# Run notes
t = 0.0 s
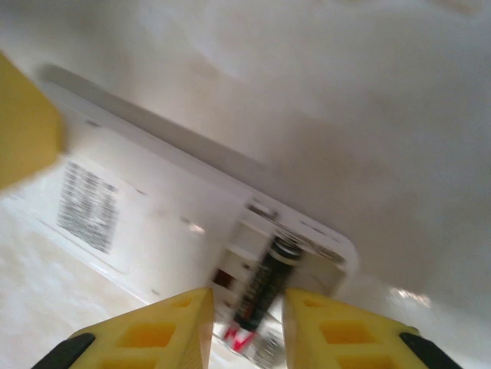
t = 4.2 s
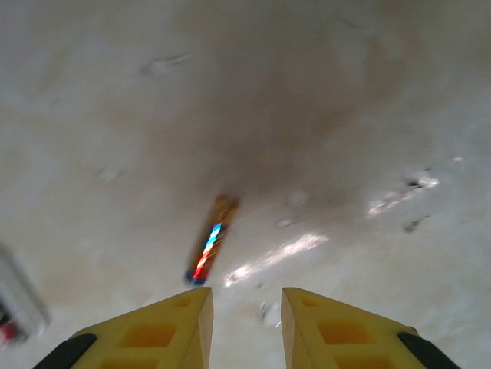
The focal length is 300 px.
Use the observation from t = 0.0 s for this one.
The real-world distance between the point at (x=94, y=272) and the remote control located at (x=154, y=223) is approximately 0.061 metres.
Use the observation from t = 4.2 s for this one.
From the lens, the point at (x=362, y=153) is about 0.108 metres away.
